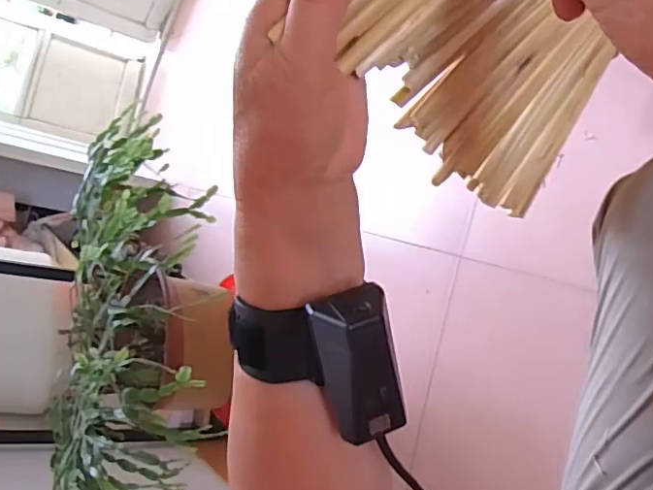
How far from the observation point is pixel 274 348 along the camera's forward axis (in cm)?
26.7

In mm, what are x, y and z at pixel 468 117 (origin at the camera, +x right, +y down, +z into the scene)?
(87, -81, 364)

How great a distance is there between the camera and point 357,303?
0.237 m

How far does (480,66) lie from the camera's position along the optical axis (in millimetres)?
331

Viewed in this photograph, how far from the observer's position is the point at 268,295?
266mm

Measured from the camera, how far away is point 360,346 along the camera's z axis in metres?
0.232

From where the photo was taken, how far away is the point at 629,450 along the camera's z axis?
0.354 metres

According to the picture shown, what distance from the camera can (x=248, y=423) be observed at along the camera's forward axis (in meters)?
0.291

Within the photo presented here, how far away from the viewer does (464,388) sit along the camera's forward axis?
1056 millimetres

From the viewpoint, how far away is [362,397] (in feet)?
0.801

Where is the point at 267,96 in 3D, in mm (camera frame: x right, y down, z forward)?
(-26, -57, 230)
